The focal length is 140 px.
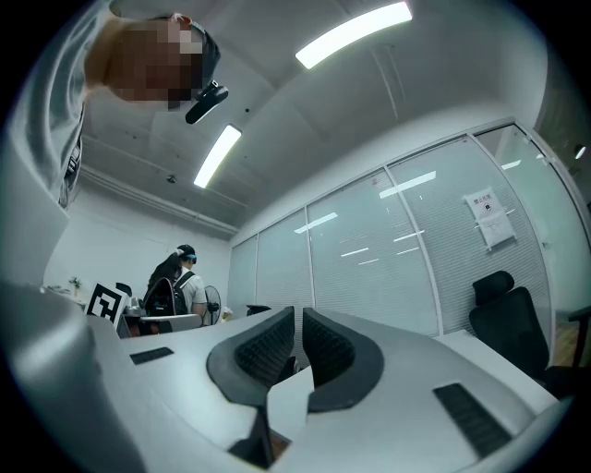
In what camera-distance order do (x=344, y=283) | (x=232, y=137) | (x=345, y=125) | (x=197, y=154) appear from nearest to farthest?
(x=344, y=283), (x=232, y=137), (x=345, y=125), (x=197, y=154)

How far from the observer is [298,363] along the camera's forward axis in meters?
1.344

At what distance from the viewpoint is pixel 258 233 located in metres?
2.772

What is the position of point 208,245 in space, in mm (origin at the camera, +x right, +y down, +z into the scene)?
(-2228, 249, 3164)

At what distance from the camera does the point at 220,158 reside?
5.736 feet

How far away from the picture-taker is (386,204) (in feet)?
4.340

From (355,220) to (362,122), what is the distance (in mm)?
1857

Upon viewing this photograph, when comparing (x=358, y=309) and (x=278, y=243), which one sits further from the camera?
(x=278, y=243)

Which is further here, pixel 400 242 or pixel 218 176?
pixel 218 176

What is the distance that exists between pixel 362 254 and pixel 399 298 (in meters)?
0.547

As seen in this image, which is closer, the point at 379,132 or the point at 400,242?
the point at 400,242

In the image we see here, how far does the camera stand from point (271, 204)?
9.234ft

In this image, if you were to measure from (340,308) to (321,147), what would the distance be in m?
2.619

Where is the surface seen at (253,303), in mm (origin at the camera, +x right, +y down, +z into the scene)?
(-755, 1188, 2234)

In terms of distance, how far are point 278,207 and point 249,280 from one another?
1.490 meters

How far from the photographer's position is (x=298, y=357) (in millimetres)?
1378

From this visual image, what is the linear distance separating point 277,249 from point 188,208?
2.734m

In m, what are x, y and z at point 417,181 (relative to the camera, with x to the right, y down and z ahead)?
(1.277, -0.569, 1.145)

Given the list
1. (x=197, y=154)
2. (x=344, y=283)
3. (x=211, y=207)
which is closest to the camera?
(x=344, y=283)

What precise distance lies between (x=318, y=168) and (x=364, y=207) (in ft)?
3.852

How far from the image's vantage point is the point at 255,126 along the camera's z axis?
7.076ft

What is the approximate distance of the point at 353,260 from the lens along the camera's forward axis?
1393 millimetres

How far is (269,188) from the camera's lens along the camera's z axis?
10.153 ft
